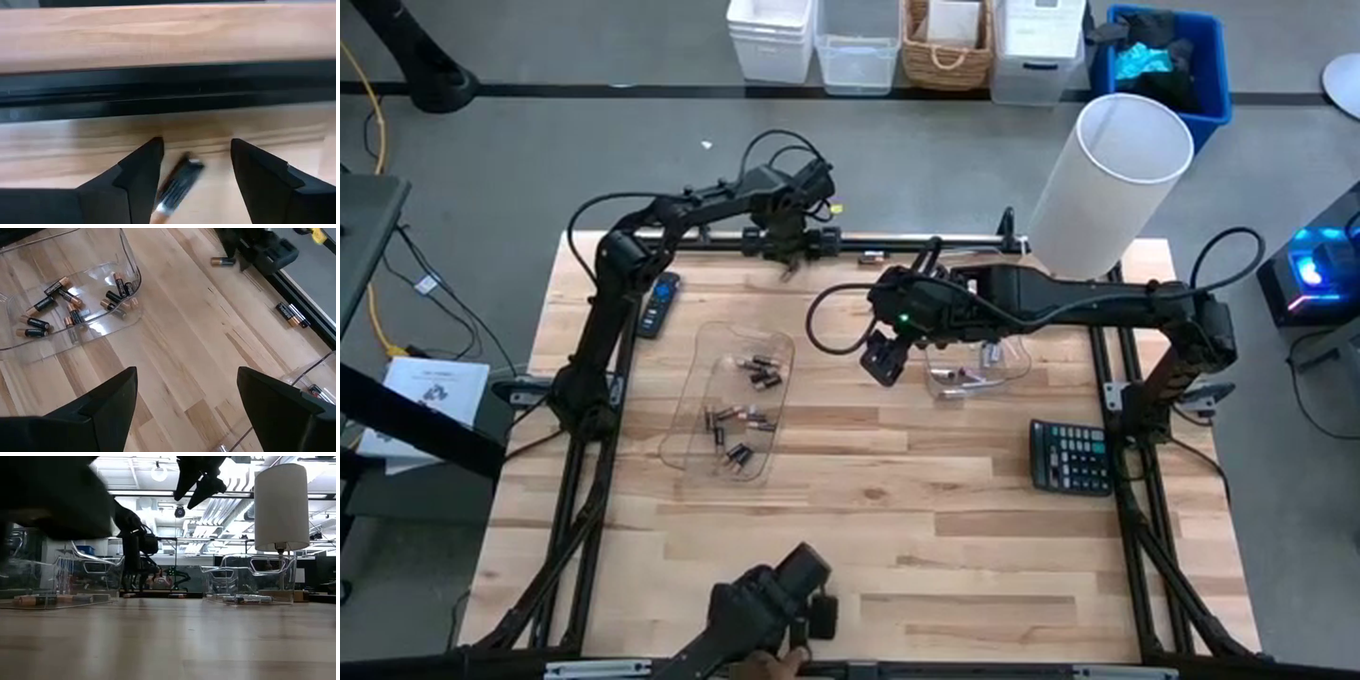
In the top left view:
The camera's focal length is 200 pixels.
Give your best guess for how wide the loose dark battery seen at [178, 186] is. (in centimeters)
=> 1.4
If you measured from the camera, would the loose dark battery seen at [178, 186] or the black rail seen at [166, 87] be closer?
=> black rail
